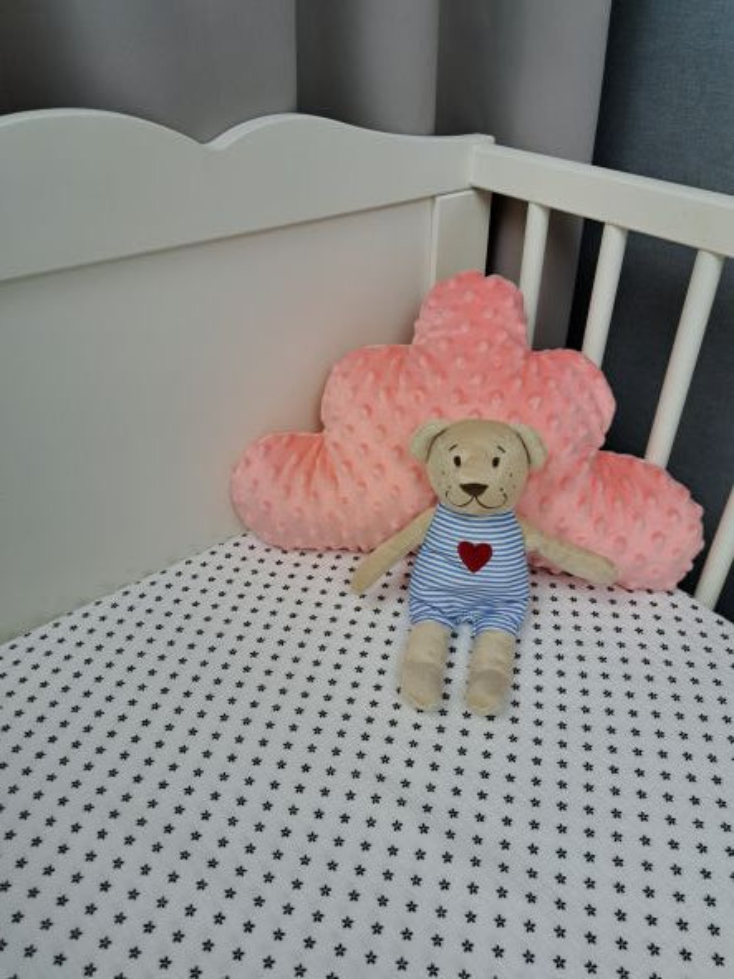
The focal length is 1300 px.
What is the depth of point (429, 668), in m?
1.227
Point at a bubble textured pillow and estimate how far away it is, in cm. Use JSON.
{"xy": [468, 385], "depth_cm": 130.3}
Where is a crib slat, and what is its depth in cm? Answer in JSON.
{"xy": [685, 355], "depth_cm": 129.9}
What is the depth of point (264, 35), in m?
1.205
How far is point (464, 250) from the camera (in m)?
1.471
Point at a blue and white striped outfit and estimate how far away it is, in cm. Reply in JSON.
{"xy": [464, 583], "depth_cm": 127.4}
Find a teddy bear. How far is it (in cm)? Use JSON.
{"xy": [471, 559], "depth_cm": 126.1}
